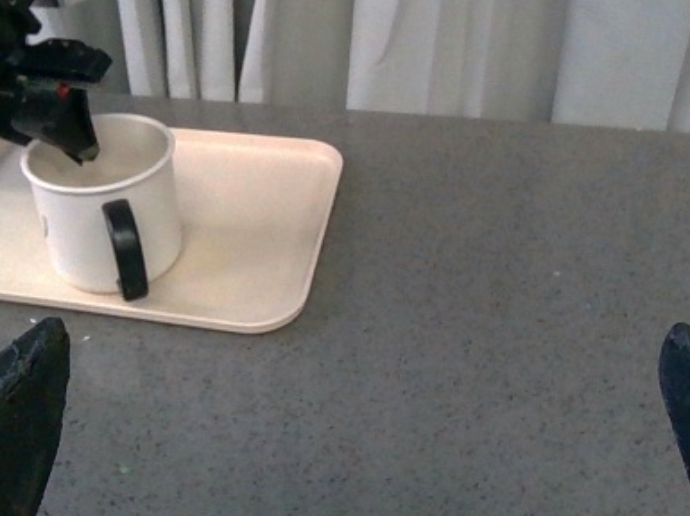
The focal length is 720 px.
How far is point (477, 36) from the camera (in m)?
0.619
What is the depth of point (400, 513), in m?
0.335
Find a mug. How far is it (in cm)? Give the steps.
Location: (110, 210)
Opposite edges: (43, 230), (175, 188)
Size in the image = sqrt((175 - 43)^2 + (230 - 188)^2) = 139 px
Real size: about 8.4 cm
Distance from the camera = focal length * real size / size in the image = 720 * 8.4 / 139 = 43.5 cm
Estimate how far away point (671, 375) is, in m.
0.097
